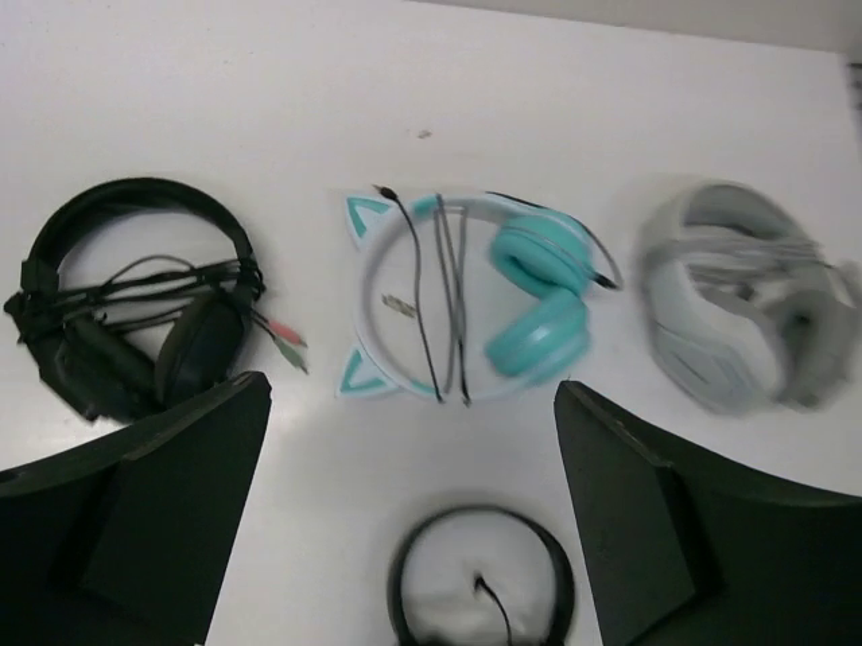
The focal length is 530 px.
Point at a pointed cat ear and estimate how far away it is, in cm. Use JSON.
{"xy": [364, 209], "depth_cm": 44.3}
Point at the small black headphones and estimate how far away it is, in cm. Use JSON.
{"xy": [563, 579], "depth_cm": 42.3}
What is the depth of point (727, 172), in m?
0.56
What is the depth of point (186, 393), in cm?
35.0
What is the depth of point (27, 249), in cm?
40.3
